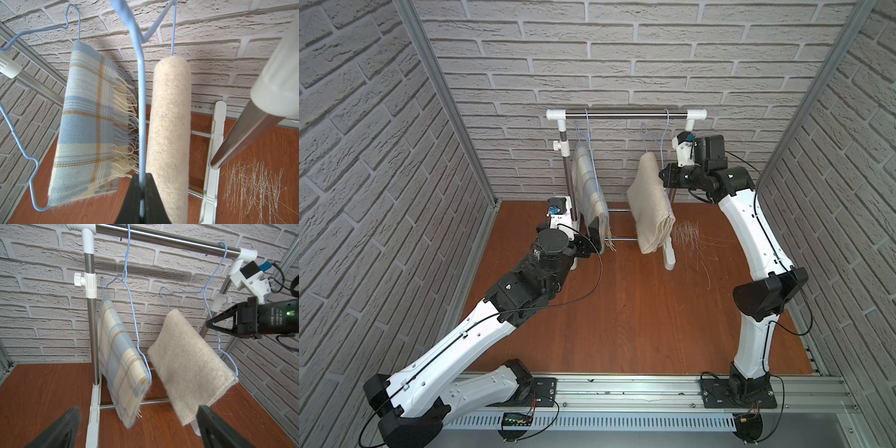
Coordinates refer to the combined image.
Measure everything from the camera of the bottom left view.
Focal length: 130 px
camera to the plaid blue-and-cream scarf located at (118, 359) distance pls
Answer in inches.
I'd say 13.0in.
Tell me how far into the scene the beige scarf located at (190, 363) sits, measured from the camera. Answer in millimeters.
The depth is 362mm.
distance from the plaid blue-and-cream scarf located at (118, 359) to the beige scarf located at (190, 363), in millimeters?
It's about 200mm.
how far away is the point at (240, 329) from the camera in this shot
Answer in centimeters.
Its depth is about 27.3cm.
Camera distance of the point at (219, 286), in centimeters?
The depth is 60.6cm.
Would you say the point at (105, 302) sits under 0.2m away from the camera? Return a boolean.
false
